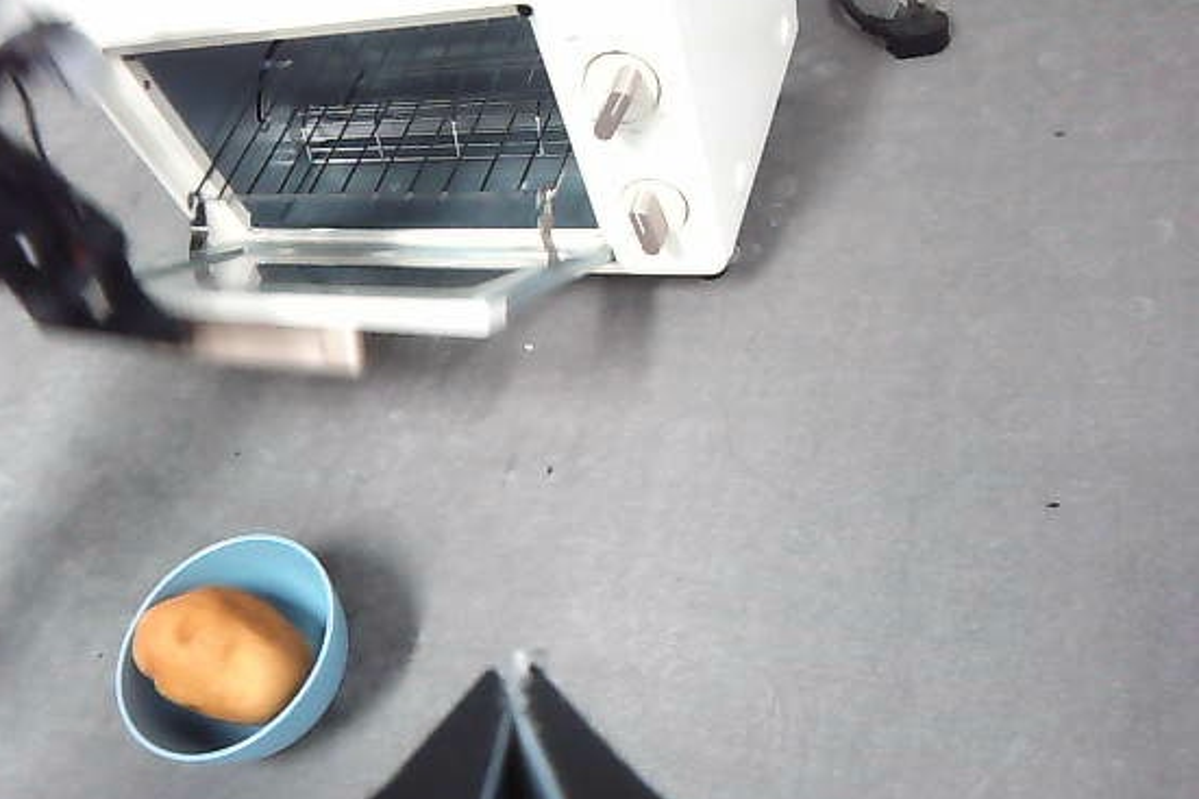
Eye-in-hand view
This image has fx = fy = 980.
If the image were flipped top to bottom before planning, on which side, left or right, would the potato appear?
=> left
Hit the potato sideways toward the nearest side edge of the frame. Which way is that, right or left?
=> left
